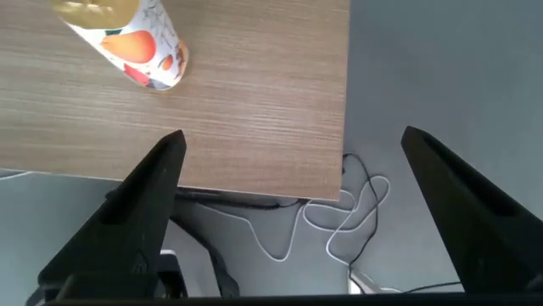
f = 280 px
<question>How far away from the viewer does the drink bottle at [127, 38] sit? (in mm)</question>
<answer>I'd say 210 mm.</answer>
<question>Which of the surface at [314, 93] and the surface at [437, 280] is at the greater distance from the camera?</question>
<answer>The surface at [437, 280] is further away.</answer>
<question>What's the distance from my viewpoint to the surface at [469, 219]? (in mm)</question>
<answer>I'd say 77 mm.</answer>
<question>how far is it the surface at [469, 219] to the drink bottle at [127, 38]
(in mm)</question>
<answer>The distance is about 236 mm.</answer>
